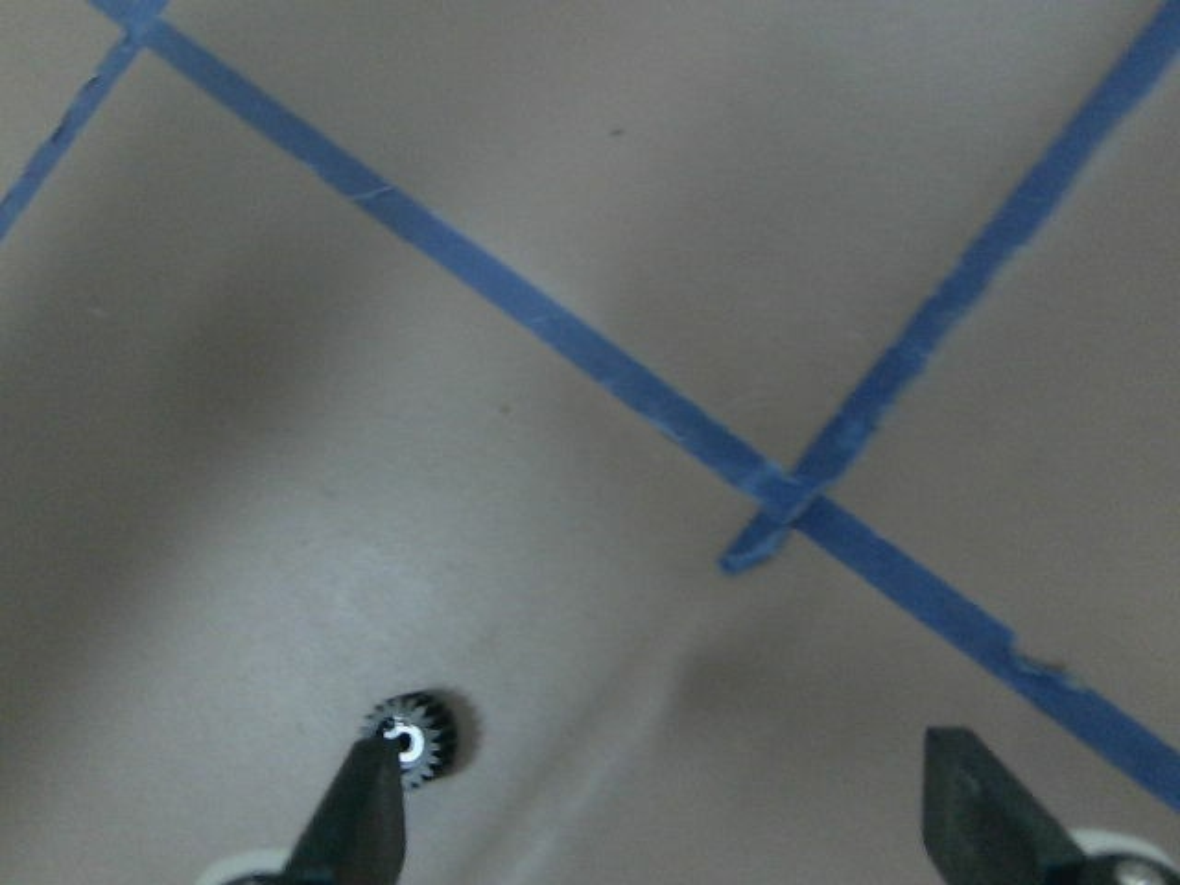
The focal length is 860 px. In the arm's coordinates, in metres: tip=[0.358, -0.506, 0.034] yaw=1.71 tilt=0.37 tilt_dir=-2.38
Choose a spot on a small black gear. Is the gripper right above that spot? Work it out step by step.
Small black gear: pixel (415, 719)
Where the gripper would land: (683, 724)
Offset right in the picture ≈ -0.065 m
Offset up in the picture ≈ 0.001 m
Picture right, in the arm's axes = (cos(yaw), sin(yaw)) = (cos(1.71), sin(1.71)) = (-0.139, 0.990)
Picture up, in the arm's axes = (-sin(yaw), cos(yaw)) = (-0.990, -0.139)
Move = offset right * picture right + offset up * picture up = -0.065 * (-0.139, 0.990) + 0.001 * (-0.990, -0.139) = (0.008, -0.064) m
Target = tip + move = (0.358, -0.506) + (0.008, -0.064) = (0.366, -0.570) m
Length of the move = sqrt(0.008^2 + (-0.064)^2) = 0.064 m
Lined up (within 0.02 m)? 0.064 >= 0.02, so no
